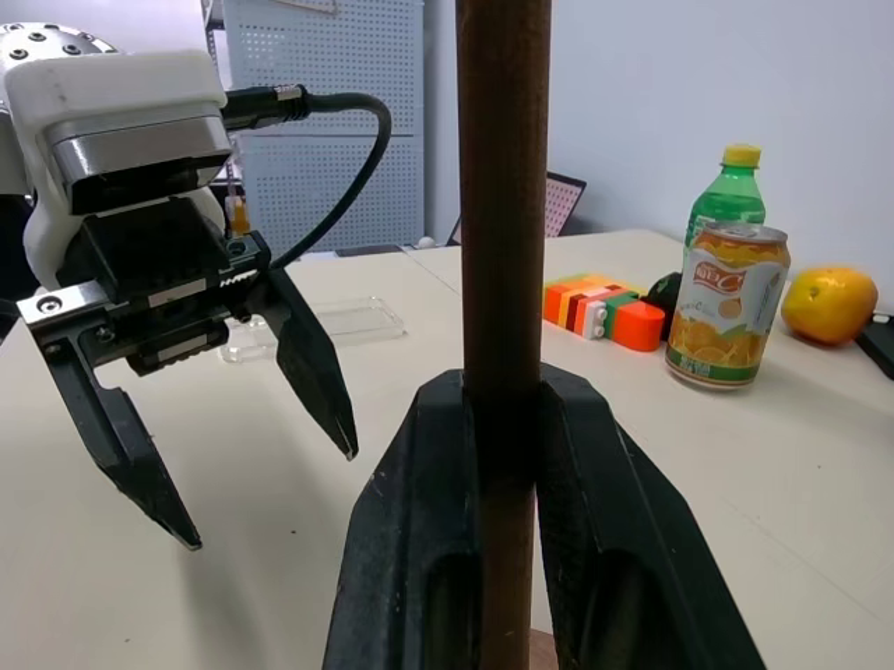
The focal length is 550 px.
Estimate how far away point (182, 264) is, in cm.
17.9
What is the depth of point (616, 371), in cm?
42.2
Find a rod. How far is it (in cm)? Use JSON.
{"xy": [500, 34], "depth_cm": 6.8}
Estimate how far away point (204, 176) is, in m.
0.161
